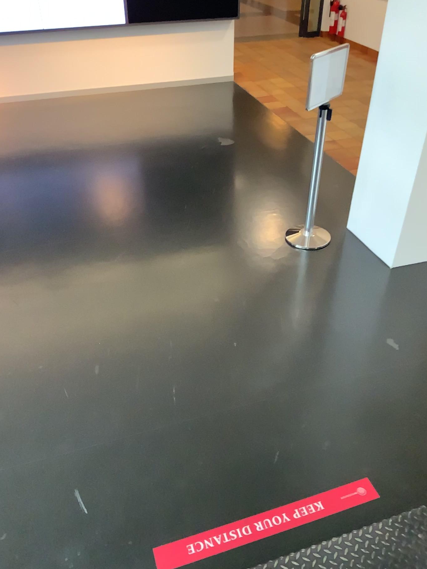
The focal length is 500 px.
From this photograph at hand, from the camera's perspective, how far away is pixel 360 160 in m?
3.71

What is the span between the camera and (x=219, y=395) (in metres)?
2.68

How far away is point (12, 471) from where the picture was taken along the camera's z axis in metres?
2.31

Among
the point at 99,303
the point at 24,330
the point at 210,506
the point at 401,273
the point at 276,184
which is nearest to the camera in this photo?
the point at 210,506

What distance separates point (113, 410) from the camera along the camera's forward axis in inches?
102

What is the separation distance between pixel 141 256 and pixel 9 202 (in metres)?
1.56

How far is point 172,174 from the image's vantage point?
16.3 feet

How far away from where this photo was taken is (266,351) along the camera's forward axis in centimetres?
295

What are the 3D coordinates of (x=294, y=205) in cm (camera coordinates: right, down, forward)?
(71, -70, 438)

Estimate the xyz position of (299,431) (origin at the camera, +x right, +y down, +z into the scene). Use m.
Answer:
(0.43, 0.73, 2.50)

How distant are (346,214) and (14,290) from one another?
267cm

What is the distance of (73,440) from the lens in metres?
2.44

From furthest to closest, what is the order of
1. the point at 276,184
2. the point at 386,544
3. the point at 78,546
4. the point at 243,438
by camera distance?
the point at 276,184 > the point at 243,438 > the point at 78,546 > the point at 386,544

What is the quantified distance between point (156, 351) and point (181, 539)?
43.8 inches

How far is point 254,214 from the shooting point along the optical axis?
424 centimetres

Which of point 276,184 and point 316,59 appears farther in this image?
point 276,184

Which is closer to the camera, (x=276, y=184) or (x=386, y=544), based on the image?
(x=386, y=544)

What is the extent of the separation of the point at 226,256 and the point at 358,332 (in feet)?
3.75

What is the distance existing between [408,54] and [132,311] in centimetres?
230

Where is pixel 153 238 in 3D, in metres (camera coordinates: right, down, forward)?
(-0.47, -0.37, 3.94)

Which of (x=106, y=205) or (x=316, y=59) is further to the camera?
(x=106, y=205)

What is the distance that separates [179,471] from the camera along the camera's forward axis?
2.32 meters

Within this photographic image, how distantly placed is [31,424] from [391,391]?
188 centimetres
